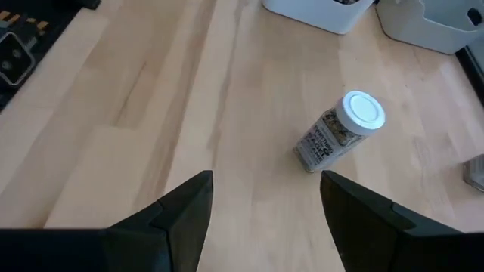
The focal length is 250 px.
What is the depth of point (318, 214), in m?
0.282
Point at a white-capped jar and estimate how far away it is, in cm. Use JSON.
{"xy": [353, 120], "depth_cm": 22.2}
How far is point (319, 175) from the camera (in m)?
0.308
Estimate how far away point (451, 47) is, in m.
0.519
